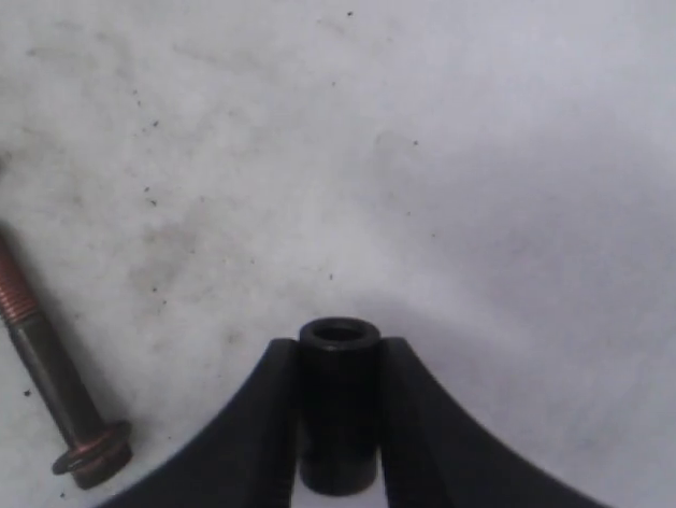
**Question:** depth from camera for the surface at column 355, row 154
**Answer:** 0.142 m

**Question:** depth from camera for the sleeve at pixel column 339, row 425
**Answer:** 0.110 m

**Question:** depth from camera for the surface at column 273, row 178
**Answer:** 0.142 m

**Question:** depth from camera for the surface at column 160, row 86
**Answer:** 0.136 m

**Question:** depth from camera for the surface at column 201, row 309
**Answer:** 0.148 m

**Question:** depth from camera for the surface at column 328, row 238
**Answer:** 0.145 m

